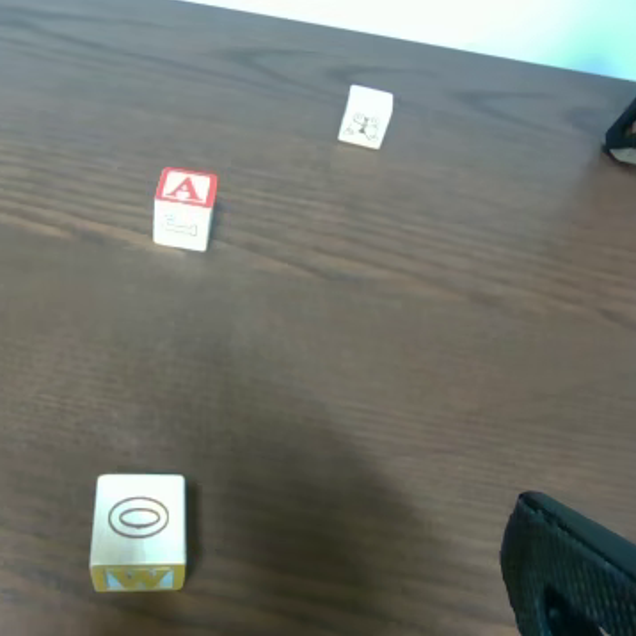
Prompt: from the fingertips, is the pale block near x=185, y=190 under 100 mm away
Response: Nope.

